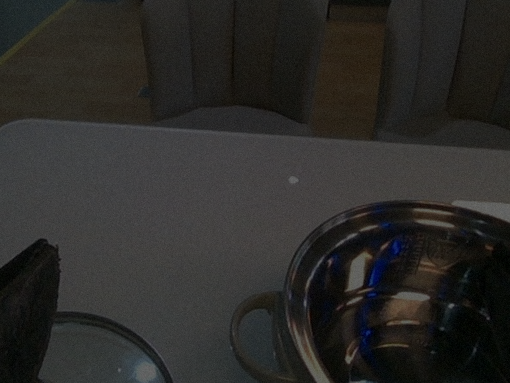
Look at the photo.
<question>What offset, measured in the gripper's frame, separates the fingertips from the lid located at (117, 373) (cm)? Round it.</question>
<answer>10 centimeters left, 34 centimeters down, 22 centimeters forward.</answer>
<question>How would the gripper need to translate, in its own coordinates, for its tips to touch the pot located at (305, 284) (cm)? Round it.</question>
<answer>5 centimeters right, 20 centimeters down, 19 centimeters forward.</answer>
